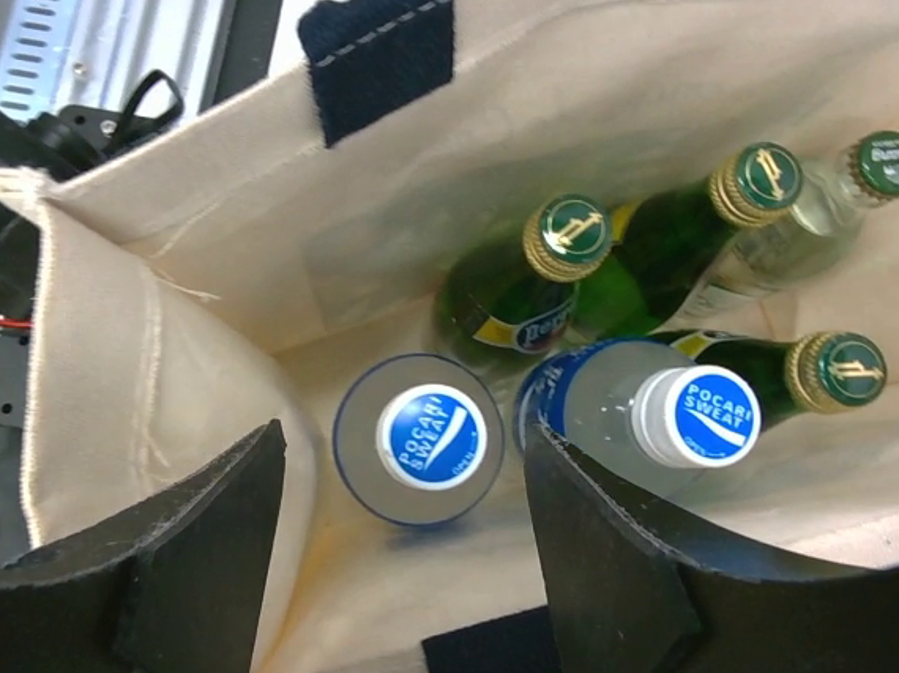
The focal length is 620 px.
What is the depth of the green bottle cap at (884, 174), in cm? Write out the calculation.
Physical size ≈ 2.7 cm
Edge pixels: (884, 131), (884, 199)
Size in the image = 199 − 131 = 68 px
Distance = focal length × physical size / size in the image = 620 × 2.7 / 68 = 24.6 cm
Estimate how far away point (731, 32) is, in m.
0.183
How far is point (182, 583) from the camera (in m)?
0.083
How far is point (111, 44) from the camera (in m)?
0.394
